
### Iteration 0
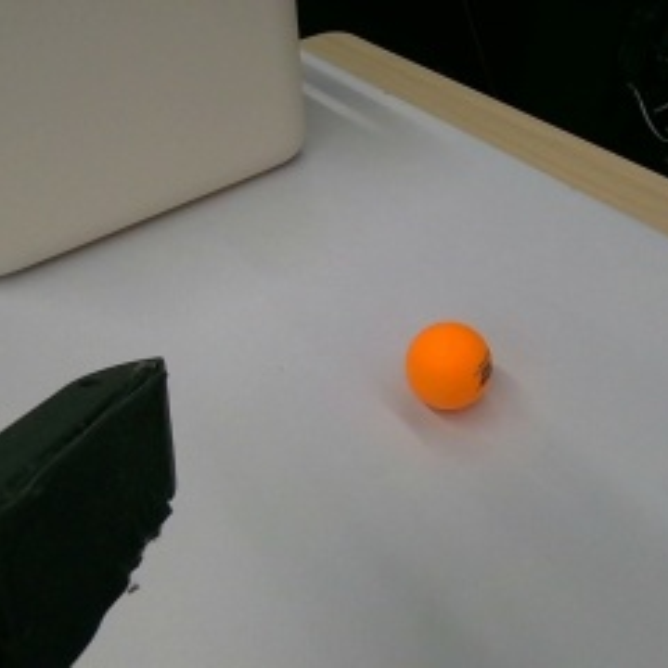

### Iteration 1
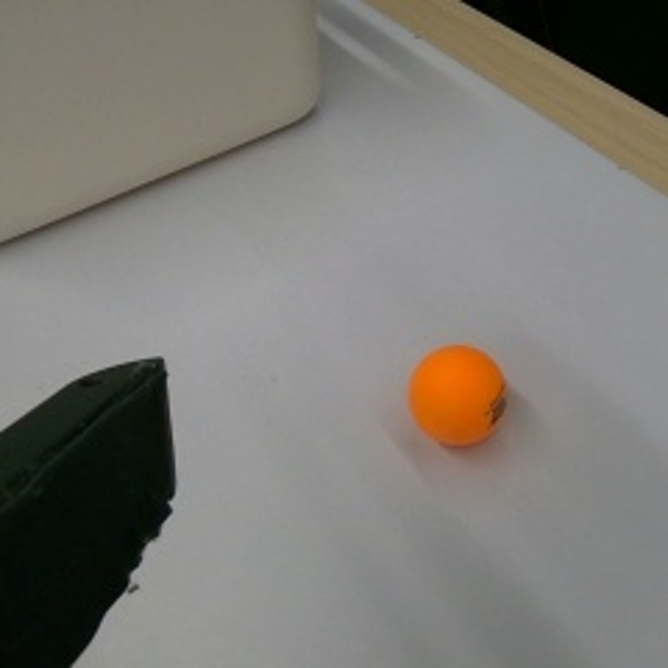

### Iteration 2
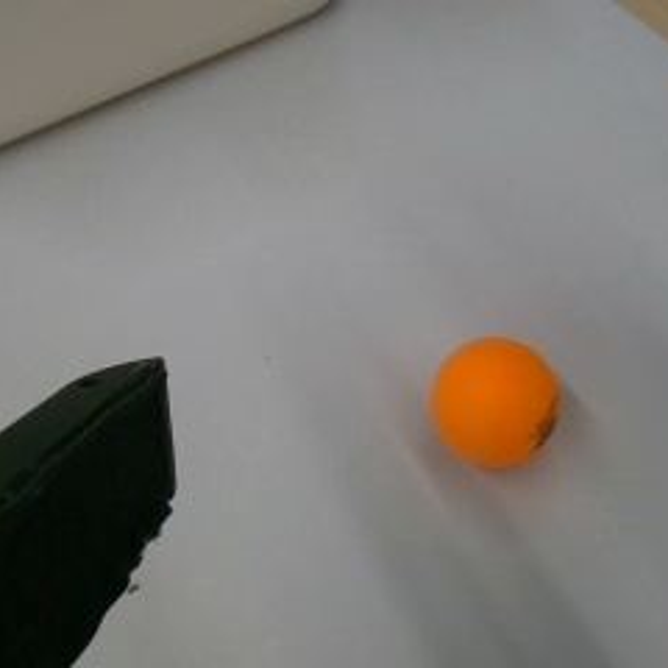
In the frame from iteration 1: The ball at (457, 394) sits 9.0 inches from the camera.

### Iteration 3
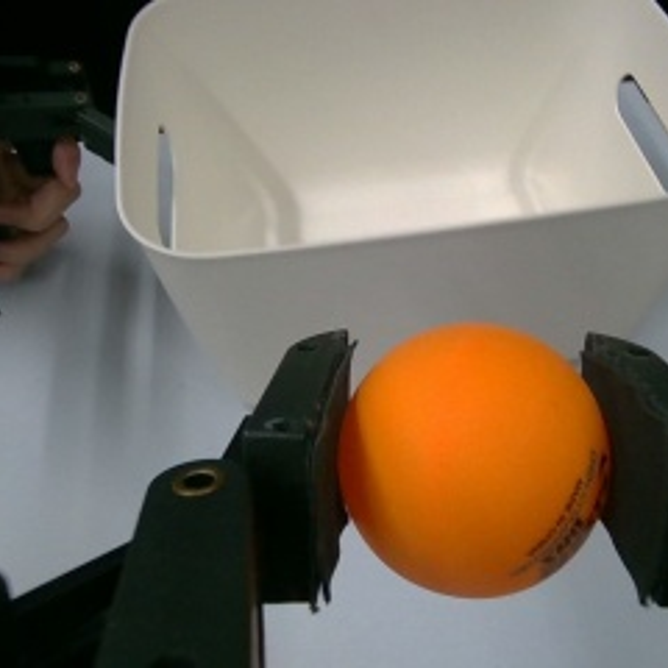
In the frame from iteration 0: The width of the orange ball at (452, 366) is 1.5 inches.
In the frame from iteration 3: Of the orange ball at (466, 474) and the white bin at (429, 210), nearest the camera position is the orange ball.
